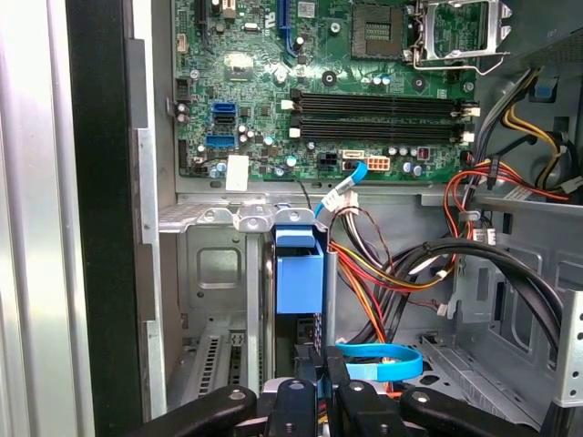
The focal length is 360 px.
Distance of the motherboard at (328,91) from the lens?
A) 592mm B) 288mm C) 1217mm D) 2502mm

B

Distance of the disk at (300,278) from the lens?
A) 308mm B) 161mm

B

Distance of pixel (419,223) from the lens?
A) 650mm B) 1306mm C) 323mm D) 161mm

C

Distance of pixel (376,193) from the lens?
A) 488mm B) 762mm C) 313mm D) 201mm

C

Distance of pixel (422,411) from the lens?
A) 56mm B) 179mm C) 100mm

C

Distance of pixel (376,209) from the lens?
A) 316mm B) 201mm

A

